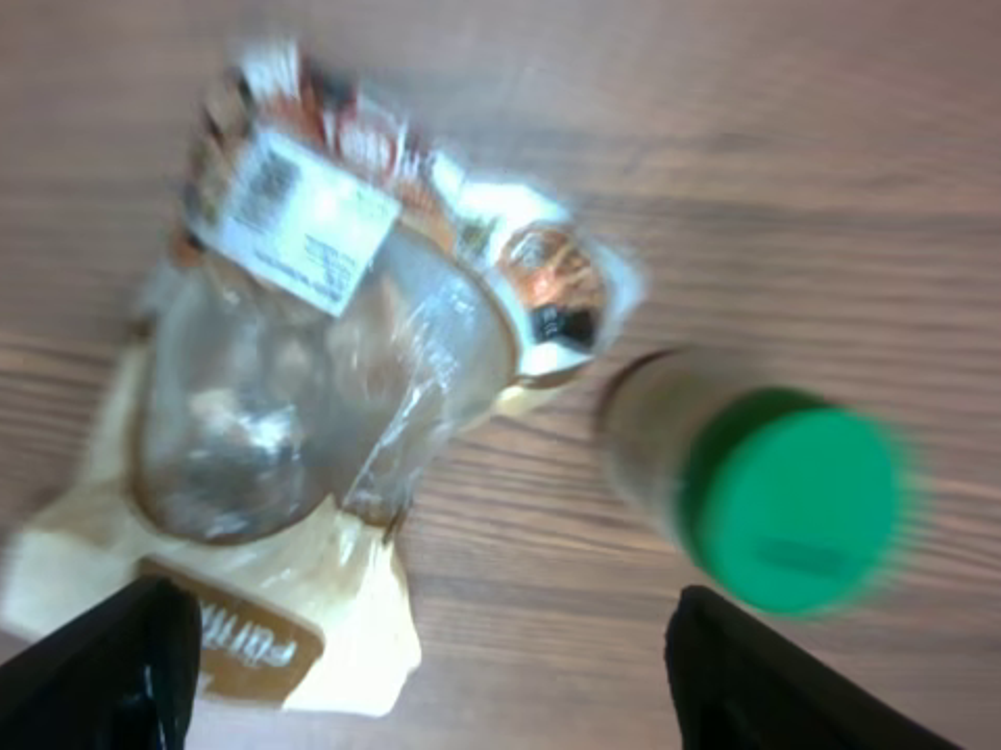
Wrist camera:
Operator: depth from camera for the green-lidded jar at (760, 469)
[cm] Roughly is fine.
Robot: Roughly 19 centimeters from the viewpoint.
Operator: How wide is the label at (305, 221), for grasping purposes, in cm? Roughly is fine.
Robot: Something like 5 centimeters.
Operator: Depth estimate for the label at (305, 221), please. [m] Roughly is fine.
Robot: Close to 0.21 meters.
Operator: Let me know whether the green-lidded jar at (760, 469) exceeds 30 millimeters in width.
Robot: Yes.
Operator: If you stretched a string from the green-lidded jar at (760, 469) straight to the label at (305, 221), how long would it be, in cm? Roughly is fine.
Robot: Looks like 15 centimeters.
